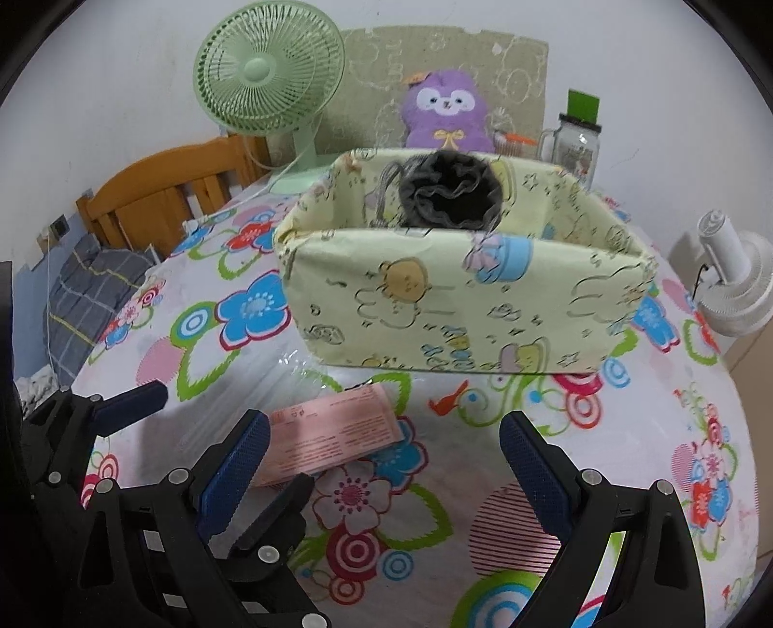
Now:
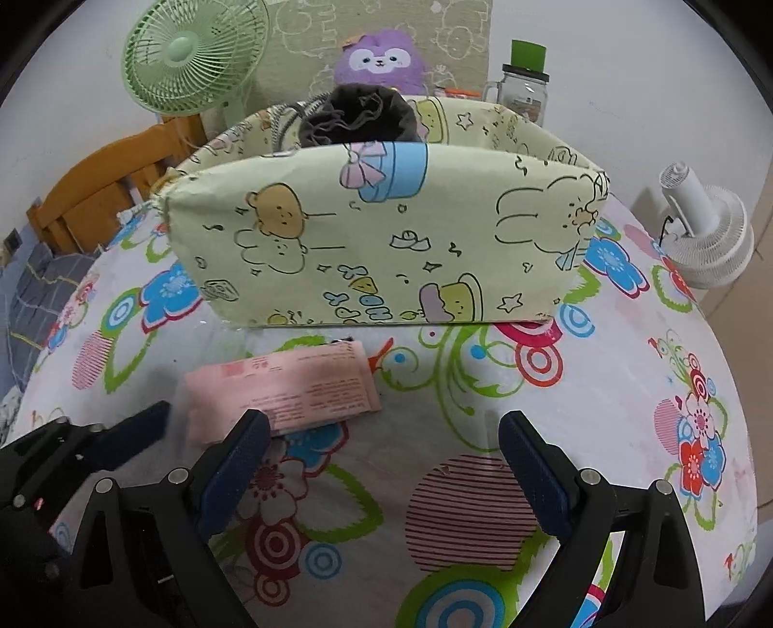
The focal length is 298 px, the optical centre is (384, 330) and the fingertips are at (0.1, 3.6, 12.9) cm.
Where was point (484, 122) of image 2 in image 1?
[547, 183]
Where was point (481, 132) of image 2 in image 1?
[544, 192]
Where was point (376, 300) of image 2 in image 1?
[465, 354]
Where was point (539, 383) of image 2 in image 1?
[582, 425]
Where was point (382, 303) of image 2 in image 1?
[469, 356]
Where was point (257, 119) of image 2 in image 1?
[343, 162]
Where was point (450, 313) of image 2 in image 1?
[520, 366]
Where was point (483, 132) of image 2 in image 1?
[545, 193]
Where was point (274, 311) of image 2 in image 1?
[371, 355]
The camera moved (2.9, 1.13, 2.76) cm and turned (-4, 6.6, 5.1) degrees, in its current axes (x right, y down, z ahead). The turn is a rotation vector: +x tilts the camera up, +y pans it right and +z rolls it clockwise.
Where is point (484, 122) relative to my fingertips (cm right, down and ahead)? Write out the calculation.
In image 1: (547, 183)
Lens distortion: too large to triangulate
Depth by eye ≈ 18.4 cm
Right of the camera ≈ 8.0 cm
Down from the camera ≈ -16.5 cm
Offset = (right, down, depth) - fingertips = (8.0, -16.5, 18.4) - (0.1, 3.6, 12.9) = (7.9, -20.1, 5.5) cm
Would the fingertips close on that exact spot? no
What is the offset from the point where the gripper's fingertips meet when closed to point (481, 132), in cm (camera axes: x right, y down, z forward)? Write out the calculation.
In image 1: (544, 192)
Lens distortion: too large to triangulate
Depth by eye ≈ 19.1 cm
Right of the camera ≈ 7.8 cm
Down from the camera ≈ -15.9 cm
Offset = (right, down, depth) - fingertips = (7.8, -15.9, 19.1) - (0.1, 3.6, 12.9) = (7.7, -19.5, 6.2) cm
Would the fingertips close on that exact spot? no
